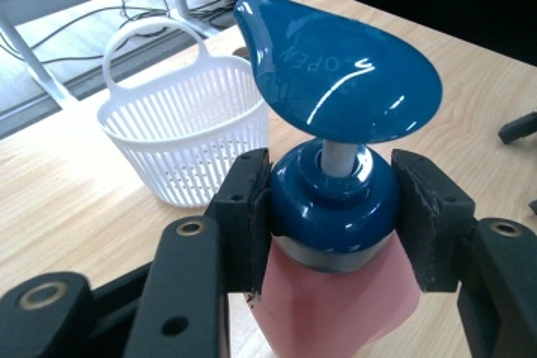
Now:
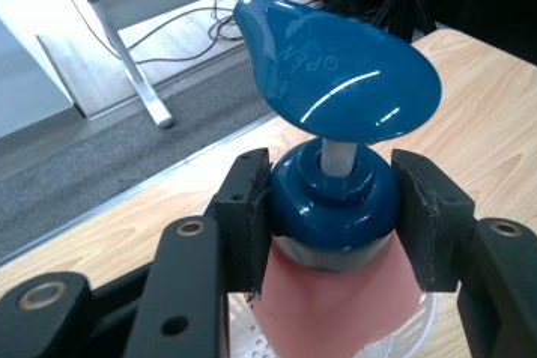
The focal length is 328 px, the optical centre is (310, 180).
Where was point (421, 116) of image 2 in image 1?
on the gripper
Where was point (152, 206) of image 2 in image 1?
[76, 117]
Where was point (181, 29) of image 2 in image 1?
[89, 28]
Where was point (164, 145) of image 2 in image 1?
hidden
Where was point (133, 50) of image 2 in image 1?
[36, 50]
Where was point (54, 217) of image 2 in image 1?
out of view
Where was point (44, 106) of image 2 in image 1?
out of view
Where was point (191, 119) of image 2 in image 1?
hidden
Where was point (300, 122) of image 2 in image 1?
on the gripper
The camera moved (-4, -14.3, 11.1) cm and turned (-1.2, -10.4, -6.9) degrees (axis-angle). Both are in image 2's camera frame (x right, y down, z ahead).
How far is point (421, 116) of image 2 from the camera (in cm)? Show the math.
In image 1: it moves with the camera, so can't triangulate
Depth by eye ≈ 6.4 cm
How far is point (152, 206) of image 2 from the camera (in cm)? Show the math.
In image 1: (76, 117)
Lens distortion: small
With the camera's turn undone = (76, 117) rotated by (1.2, 10.4, 6.9) degrees = (164, 95)
Disparity in y = 95 - 206 = -111 px
Pixels from centre = 95 - 180 = -85 px
Depth = (focal length · move down - pixels from centre · move ahead) / disparity = (328 · (-14.3) - (-85) · 11.1) / (-111) = (-4690.4 - (-943.5)) / (-111) = -3746.9 / (-111) = 33.8 cm
